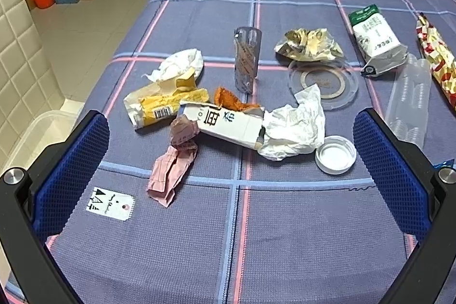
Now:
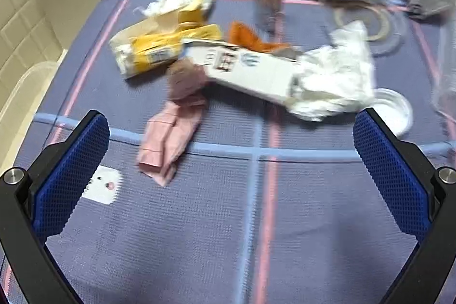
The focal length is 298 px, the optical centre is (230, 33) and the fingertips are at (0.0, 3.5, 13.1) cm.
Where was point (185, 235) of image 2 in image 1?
[183, 241]
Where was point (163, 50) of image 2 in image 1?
[165, 108]
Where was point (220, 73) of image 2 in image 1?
[208, 126]
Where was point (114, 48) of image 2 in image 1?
[127, 106]
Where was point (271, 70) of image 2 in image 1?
[244, 124]
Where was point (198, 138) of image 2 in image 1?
[192, 173]
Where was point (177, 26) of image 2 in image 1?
[175, 90]
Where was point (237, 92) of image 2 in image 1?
[220, 140]
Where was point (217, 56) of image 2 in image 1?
[205, 114]
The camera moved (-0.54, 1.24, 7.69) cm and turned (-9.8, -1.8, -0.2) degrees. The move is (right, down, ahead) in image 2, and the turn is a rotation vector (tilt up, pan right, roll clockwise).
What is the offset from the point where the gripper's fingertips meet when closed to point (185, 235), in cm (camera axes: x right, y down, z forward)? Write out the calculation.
Same point in image 1: (183, 241)
Lens distortion: too large to triangulate
Estimated depth: about 14.4 cm
Right of the camera: about -2.6 cm
Down from the camera: about 11.9 cm
From the fingertips = (right, down, depth) - fingertips = (-2.6, 11.9, 14.4) - (0.0, 3.5, 13.1) = (-2.6, 8.4, 1.3) cm
Between the fingers? no
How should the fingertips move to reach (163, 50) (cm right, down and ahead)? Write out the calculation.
Same point in image 1: (165, 108)
Lens distortion: too large to triangulate
Estimated depth: about 22.3 cm
Right of the camera = (x - centre x) * depth / focal length = (163 - 230) * 22.3 / 298 = -5.0 cm
Down from the camera = (y - centre y) * depth / focal length = (50 - 33) * 22.3 / 298 = 1.3 cm
From the fingertips = (right, down, depth) - fingertips = (-5.0, 1.3, 22.3) - (0.0, 3.5, 13.1) = (-5.0, -2.2, 9.2) cm
Between the fingers? no
